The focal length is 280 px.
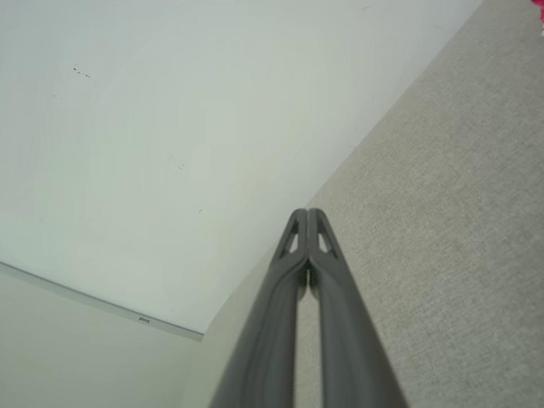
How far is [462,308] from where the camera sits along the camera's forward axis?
0.15 m

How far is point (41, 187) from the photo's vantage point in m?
0.81

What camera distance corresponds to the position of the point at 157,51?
1.841ft

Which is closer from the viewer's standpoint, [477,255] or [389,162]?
[477,255]

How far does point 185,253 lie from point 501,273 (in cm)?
84.9

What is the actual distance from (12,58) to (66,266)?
66.4cm

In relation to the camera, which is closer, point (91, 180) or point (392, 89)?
point (392, 89)

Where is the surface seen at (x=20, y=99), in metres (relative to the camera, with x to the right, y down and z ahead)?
(-0.571, -0.238, 0.665)

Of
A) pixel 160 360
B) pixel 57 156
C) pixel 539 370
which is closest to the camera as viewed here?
pixel 539 370

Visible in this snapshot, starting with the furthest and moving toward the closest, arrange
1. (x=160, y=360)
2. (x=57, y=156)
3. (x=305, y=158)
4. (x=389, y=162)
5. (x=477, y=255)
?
(x=160, y=360) > (x=57, y=156) > (x=305, y=158) > (x=389, y=162) > (x=477, y=255)

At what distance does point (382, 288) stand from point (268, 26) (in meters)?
0.50

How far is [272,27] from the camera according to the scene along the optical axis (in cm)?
50.2

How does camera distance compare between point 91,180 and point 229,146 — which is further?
point 91,180

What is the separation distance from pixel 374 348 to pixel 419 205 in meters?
0.20

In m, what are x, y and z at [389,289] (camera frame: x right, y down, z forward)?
(0.094, 0.069, 0.212)

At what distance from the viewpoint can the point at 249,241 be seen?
0.82 metres

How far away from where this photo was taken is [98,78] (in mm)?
611

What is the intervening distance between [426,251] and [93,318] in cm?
121.2

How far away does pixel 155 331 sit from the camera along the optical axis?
1145 mm

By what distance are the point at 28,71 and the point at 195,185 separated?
422 mm

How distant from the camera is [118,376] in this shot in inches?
39.00

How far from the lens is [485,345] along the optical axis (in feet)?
0.45

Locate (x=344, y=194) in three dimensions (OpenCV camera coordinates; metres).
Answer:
(0.098, -0.014, 0.364)
